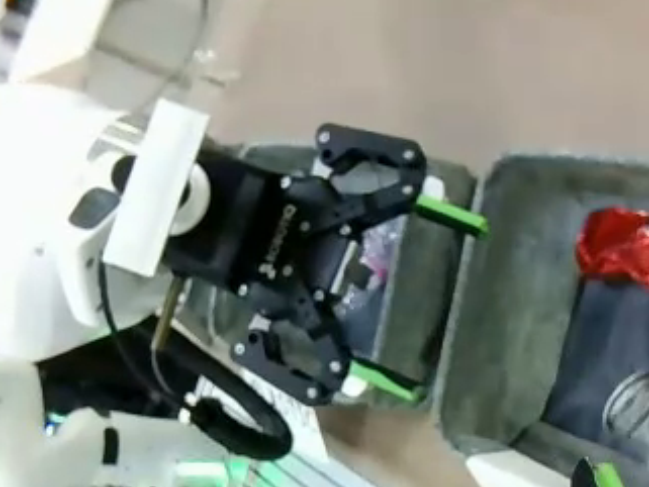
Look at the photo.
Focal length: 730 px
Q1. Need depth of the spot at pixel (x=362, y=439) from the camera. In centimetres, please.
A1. Roughly 70.0 cm.

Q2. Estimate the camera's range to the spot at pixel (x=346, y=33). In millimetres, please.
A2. Roughly 921 mm.

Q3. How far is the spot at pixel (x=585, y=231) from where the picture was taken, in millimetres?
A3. Roughly 509 mm.

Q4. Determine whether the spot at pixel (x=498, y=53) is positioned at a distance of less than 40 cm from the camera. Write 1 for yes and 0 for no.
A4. 0

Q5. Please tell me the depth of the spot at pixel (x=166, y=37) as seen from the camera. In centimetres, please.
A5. Roughly 293.2 cm.

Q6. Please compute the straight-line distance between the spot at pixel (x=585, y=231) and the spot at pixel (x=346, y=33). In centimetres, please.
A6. Roughly 51.2 cm.

